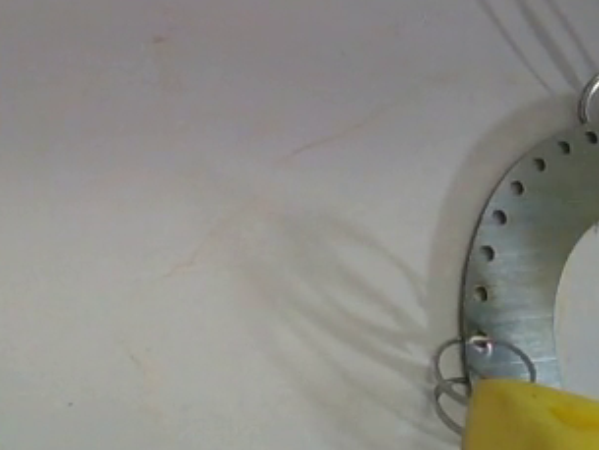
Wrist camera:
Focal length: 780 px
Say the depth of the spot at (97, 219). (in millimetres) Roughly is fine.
175 millimetres
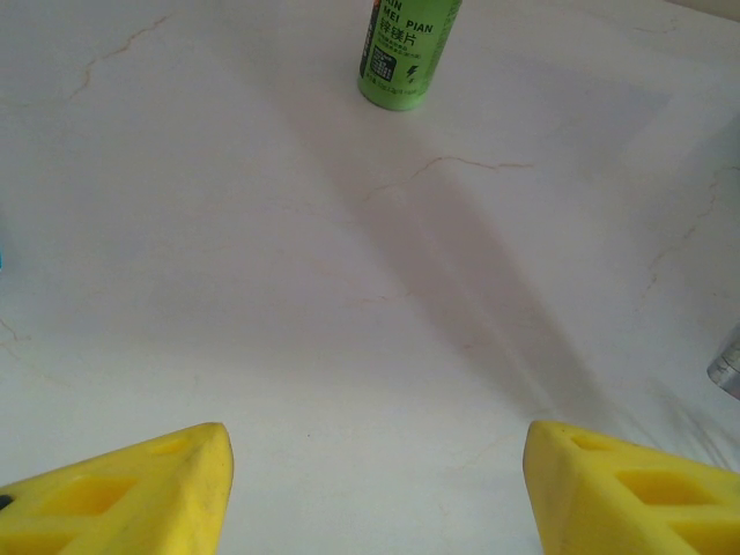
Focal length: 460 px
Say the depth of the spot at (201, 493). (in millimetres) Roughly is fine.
81 millimetres
